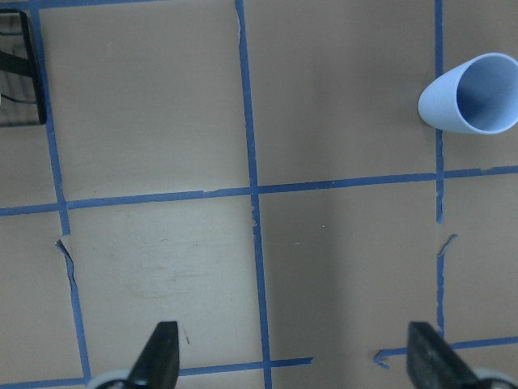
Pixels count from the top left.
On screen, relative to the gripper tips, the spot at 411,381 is lower.
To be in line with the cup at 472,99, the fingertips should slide 24cm to the right.
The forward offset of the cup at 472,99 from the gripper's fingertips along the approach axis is 31cm.
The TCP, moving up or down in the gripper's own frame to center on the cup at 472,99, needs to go 14cm up.
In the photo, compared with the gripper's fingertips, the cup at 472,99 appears higher.
